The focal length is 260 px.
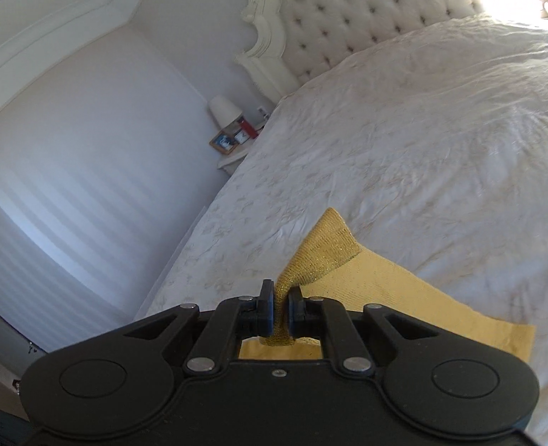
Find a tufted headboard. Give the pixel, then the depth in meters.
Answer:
(348, 31), 1.140 meters

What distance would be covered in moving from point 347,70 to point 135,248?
1558mm

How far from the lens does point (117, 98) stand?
4.641 feet

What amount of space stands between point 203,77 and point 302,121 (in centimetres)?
108.6

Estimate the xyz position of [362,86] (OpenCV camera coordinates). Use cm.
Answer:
(39.0, -60.4, 102.4)

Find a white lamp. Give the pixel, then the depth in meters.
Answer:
[224,109], 1.797 meters

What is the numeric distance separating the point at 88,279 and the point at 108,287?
0.136 meters

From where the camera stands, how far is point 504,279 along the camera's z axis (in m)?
0.275

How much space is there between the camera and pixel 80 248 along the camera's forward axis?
1.205 meters

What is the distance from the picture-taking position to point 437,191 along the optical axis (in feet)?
1.554

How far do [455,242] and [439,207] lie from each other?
94 mm

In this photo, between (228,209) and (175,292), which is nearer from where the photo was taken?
(175,292)

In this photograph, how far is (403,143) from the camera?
0.645 m

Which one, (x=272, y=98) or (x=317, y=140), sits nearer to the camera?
(x=317, y=140)

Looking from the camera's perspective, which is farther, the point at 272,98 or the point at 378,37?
the point at 272,98

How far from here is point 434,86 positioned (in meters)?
0.716

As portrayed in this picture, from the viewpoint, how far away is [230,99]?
1894 mm

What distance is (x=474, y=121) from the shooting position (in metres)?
0.502

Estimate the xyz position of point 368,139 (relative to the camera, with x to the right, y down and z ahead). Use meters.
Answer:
(0.296, -0.265, 0.775)
